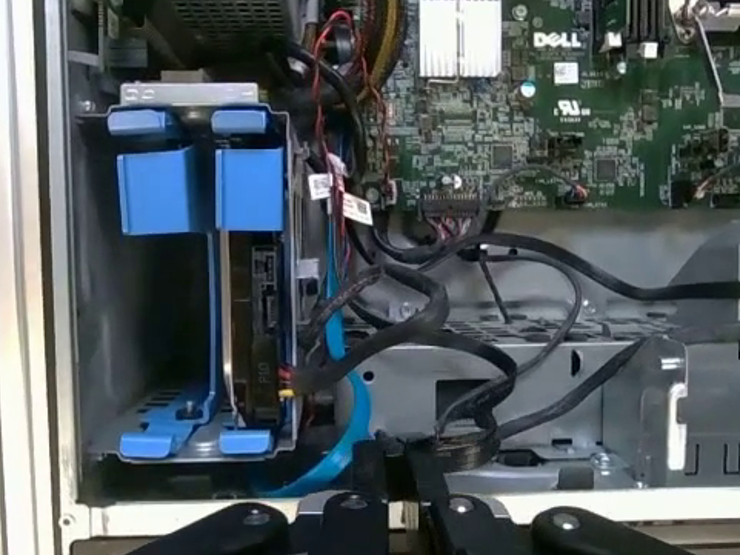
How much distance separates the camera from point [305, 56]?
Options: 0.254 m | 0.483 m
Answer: 0.254 m
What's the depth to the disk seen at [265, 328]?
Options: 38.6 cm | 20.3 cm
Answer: 20.3 cm
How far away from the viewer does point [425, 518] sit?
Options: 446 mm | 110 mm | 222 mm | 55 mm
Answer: 110 mm
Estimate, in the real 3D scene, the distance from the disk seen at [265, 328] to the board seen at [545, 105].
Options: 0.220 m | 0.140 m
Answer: 0.220 m
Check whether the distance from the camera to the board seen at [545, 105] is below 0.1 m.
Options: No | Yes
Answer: No
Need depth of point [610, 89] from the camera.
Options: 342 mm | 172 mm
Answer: 342 mm
